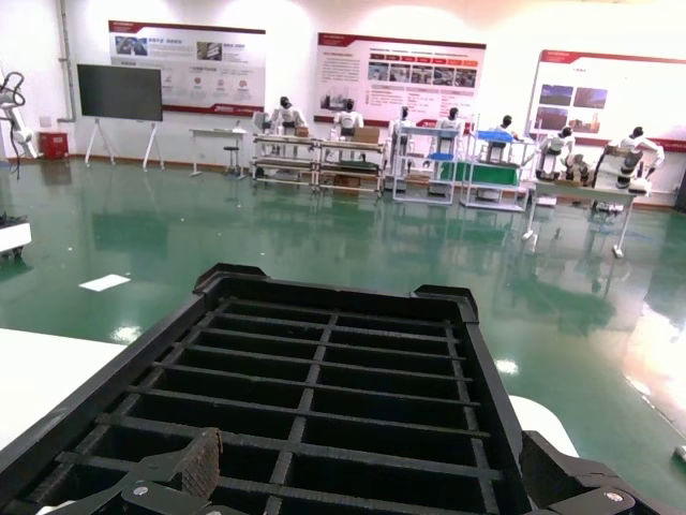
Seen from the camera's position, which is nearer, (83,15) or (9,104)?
(9,104)

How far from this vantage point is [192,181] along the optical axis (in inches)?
229.41

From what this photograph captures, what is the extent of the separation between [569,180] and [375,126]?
2833 millimetres

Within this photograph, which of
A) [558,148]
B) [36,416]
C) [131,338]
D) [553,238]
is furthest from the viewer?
[558,148]

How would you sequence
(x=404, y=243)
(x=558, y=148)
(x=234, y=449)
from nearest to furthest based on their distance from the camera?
(x=234, y=449) → (x=404, y=243) → (x=558, y=148)

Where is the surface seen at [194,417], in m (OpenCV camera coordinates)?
(-0.128, 0.134, 0.355)

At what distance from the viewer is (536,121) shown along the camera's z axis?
5.746m

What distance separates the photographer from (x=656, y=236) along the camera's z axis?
4.891 m

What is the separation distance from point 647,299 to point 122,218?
4413mm

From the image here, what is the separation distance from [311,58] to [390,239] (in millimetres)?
3469

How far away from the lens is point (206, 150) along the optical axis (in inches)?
247.82

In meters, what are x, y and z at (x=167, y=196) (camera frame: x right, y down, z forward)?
(-2.076, -0.741, 4.896)

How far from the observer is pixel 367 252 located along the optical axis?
3.498 metres

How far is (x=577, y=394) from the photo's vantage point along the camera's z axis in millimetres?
1864

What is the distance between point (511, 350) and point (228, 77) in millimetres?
5602

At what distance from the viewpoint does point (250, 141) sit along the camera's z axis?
6162mm

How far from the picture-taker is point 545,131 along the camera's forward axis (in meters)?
5.758

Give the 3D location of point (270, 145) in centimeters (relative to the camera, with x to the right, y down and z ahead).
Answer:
(-105.1, -161.7, 591.3)

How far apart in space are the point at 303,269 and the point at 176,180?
3.569 m

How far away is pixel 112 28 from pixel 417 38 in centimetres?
440.5

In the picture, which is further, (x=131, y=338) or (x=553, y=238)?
(x=553, y=238)

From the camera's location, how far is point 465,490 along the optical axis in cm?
28.8

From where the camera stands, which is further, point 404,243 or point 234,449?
point 404,243
